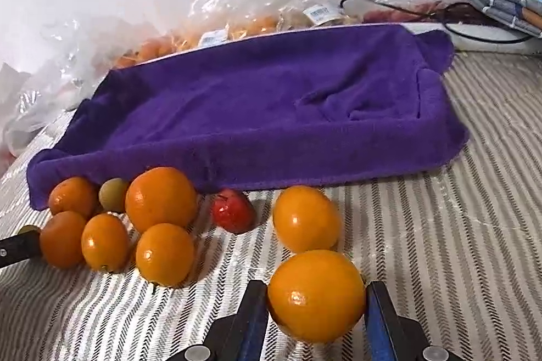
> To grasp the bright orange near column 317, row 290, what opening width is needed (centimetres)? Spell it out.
Three centimetres
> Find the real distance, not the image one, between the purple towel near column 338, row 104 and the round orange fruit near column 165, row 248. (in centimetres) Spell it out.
Seventeen centimetres
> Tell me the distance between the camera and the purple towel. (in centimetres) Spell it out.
Twenty-five centimetres
